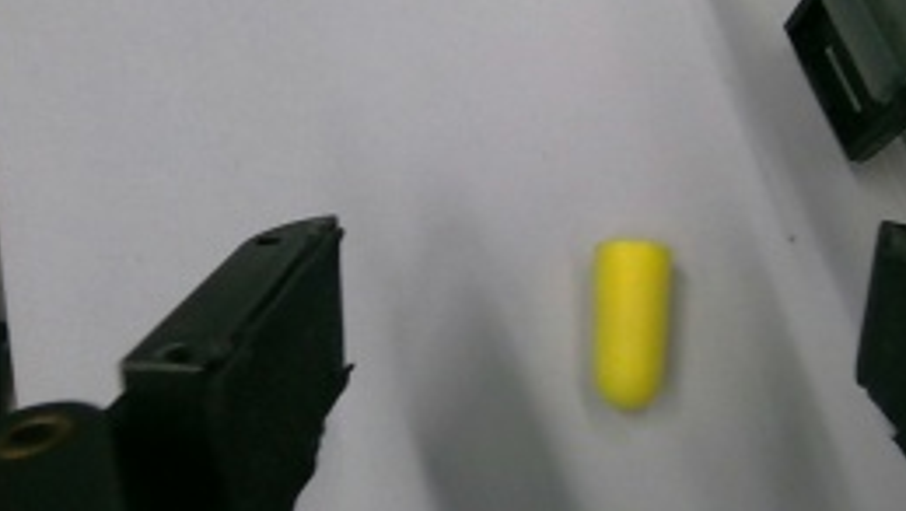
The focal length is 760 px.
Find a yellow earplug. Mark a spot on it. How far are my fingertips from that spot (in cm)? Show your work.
Where the fingertips would meet: at (587, 250), depth ≈ 11.2 cm
Yellow earplug: at (634, 260), depth ≈ 11.4 cm
Forward = object depth - fingertip depth = 11.4 - 11.2 = 0.2 cm
Right of the fingertips ≈ 0.7 cm
Down from the fingertips ≈ 0.2 cm
Total distance = sqrt(forward^2 + right^2 + down^2) = sqrt(0.2^2 + 0.7^2 + 0.2^2) = 0.8 cm
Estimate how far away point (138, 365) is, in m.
0.060
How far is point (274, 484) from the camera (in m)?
0.069
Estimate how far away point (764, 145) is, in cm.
13.0
